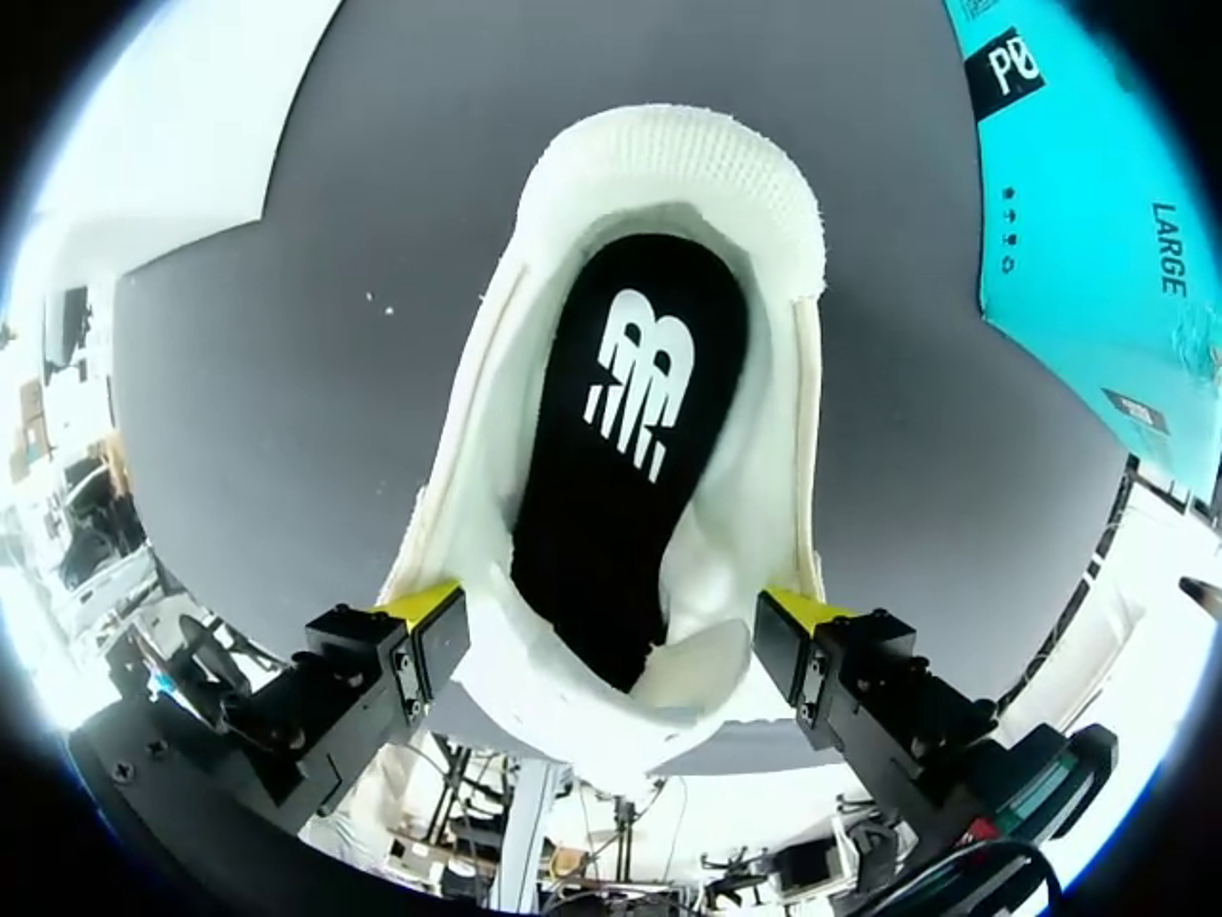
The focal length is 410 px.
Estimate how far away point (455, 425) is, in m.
0.091
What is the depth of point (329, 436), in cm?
18.2
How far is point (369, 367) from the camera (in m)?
0.169
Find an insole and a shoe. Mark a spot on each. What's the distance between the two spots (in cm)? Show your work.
Insole: pixel (646, 358), depth ≈ 12.2 cm
Shoe: pixel (663, 476), depth ≈ 13.3 cm
Gap across the image ≈ 3.8 cm
Depth gap = 13.3 - 12.2 = 1.1 cm
Distance = sqrt(gap across the image^2 + depth gap^2) = sqrt(3.8^2 + 1.1^2) = 4.0 cm
